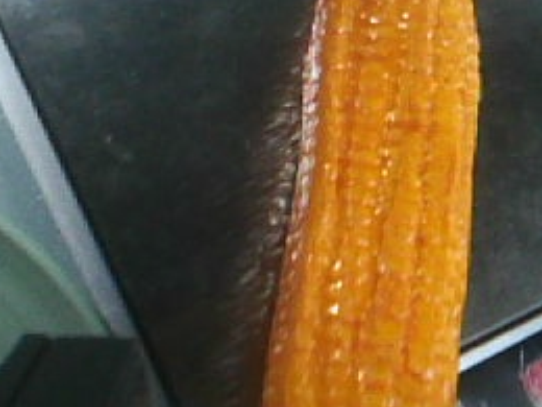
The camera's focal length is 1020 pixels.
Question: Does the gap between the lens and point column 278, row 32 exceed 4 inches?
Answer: yes

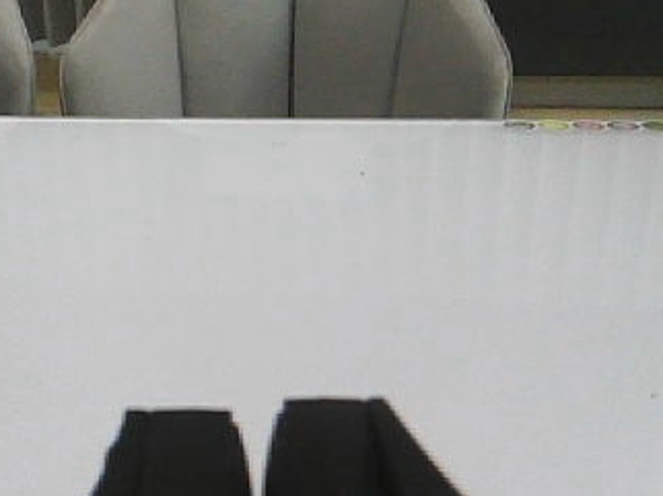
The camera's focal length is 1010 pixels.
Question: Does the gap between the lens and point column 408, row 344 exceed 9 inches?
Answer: yes

